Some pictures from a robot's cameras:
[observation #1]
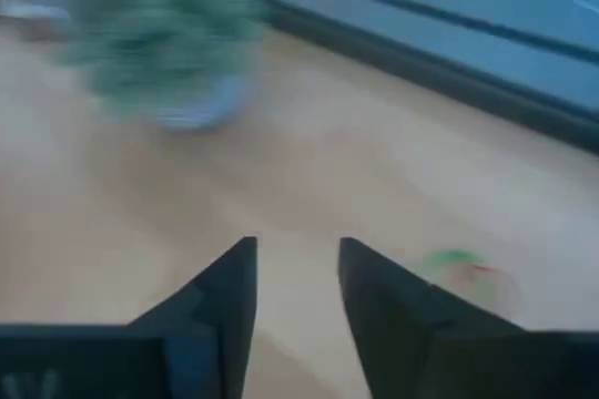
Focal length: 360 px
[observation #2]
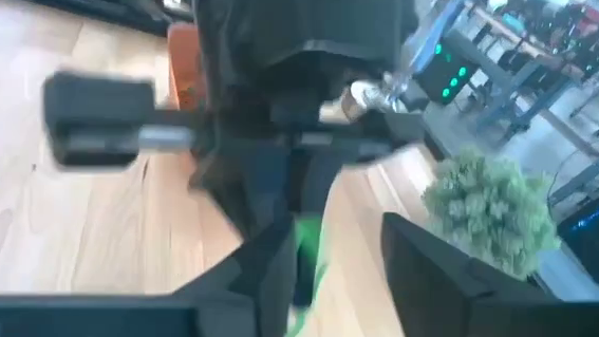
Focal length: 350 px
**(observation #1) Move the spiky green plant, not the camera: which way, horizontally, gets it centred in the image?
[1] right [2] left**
1

